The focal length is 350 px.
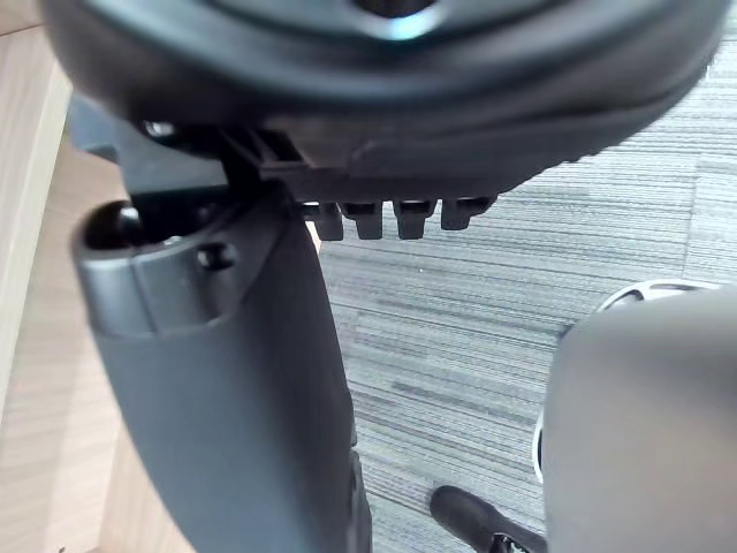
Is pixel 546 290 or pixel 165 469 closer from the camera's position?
pixel 165 469

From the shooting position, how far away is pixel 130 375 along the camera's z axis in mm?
49

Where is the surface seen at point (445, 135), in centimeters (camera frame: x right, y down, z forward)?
(1.0, -2.1, 5.0)

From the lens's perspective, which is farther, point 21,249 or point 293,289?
point 21,249

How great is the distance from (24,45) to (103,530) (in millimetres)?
903

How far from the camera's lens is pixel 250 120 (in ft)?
0.15

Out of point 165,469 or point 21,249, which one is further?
point 21,249

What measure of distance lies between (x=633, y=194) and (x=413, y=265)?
0.36m

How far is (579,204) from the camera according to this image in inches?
22.17

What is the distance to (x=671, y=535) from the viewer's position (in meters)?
0.13

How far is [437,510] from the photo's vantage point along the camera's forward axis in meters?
0.58

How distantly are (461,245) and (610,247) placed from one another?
0.749ft

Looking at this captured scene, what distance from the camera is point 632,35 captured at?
4.0cm

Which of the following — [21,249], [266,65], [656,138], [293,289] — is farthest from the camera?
[656,138]

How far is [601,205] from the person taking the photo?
0.55m

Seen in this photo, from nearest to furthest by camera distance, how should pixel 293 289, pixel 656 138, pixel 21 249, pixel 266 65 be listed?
pixel 266 65 → pixel 293 289 → pixel 21 249 → pixel 656 138

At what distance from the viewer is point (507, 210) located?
0.60 meters

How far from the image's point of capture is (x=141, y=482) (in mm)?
714

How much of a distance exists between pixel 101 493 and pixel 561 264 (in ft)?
3.32

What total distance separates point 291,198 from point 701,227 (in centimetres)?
65.7

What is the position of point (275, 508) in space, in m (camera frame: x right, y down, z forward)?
(-0.017, 0.039, 0.060)

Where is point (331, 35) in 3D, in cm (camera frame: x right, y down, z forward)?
(-0.5, -2.7, 3.8)

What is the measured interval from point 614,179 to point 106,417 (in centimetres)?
102.8
